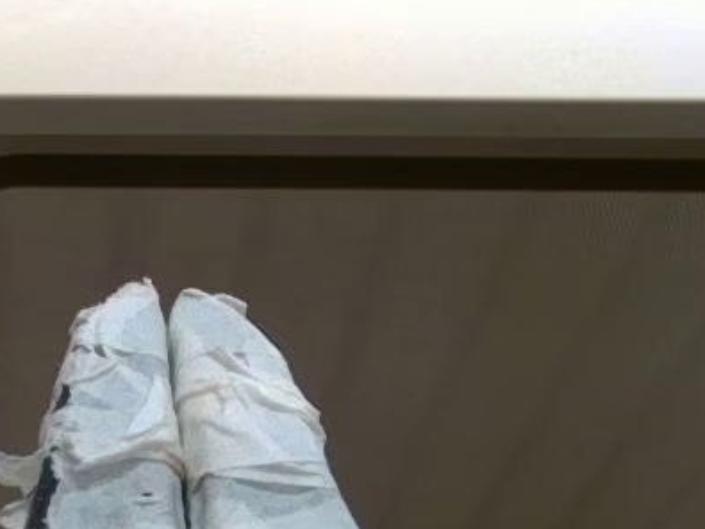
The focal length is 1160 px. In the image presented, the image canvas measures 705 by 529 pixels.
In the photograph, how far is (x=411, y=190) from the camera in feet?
1.313

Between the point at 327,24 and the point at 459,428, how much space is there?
0.200 meters

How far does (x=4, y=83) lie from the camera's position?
34.6 centimetres

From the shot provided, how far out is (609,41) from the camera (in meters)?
0.409

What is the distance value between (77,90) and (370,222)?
112 mm

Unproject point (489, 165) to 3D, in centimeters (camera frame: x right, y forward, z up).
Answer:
(4.2, 40.8, 3.1)

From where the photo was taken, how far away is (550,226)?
0.424 meters

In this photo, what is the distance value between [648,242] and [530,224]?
0.044 m

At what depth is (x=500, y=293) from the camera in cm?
45.0

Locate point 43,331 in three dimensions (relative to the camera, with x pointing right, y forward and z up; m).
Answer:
(-0.116, 0.427, -0.024)

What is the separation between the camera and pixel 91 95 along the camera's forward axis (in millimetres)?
350

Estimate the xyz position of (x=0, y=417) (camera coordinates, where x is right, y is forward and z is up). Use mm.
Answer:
(-146, 465, -63)

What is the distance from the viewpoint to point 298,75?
0.371 m

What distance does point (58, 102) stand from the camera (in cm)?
34.8

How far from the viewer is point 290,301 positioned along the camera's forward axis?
0.435 m
